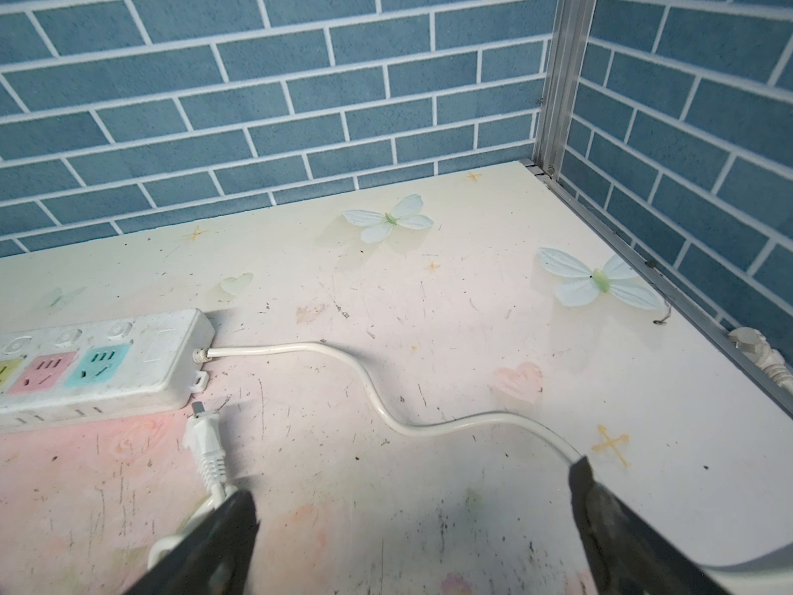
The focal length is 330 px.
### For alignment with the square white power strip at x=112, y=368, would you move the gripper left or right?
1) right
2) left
2) left

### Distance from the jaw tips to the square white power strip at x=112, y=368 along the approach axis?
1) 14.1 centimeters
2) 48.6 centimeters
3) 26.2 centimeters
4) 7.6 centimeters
1) 14.1 centimeters

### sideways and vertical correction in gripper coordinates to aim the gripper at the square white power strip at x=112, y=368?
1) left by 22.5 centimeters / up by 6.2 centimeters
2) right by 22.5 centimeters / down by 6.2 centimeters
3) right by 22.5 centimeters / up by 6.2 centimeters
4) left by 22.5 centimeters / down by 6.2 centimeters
4) left by 22.5 centimeters / down by 6.2 centimeters

